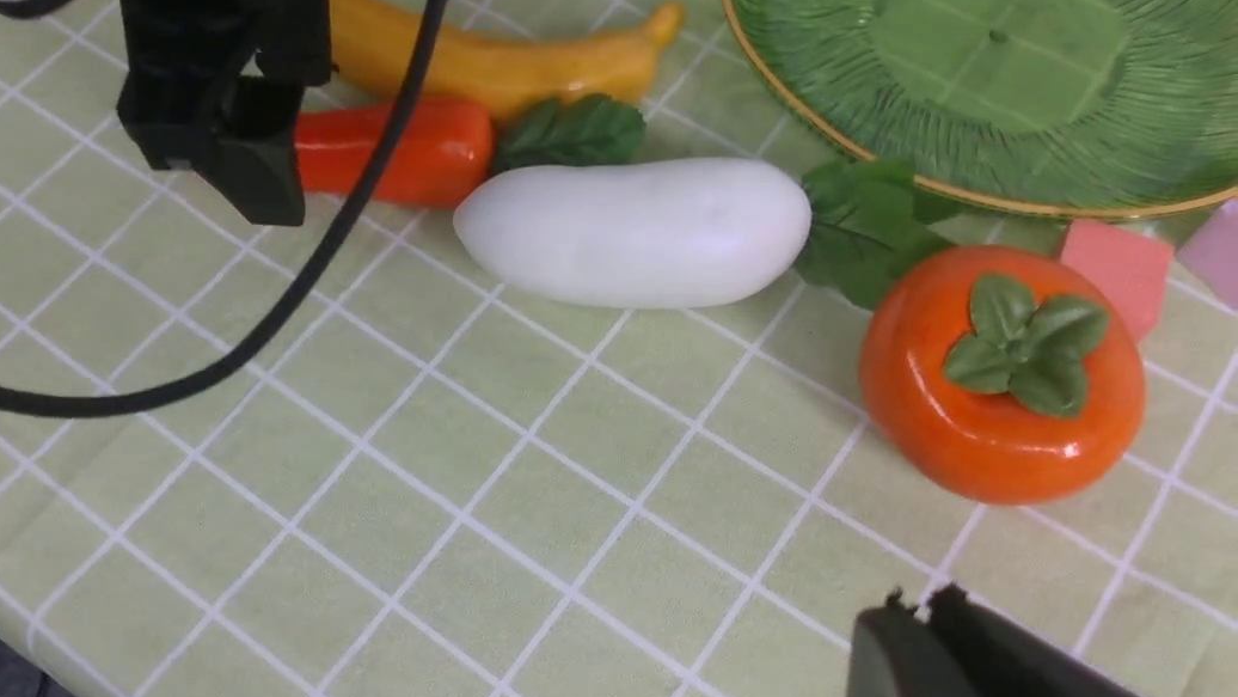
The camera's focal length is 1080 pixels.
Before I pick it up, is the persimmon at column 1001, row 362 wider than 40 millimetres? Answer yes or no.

Yes

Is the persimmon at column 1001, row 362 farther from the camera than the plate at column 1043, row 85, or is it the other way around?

The plate

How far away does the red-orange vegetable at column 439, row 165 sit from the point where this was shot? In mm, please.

Roughly 422 millimetres

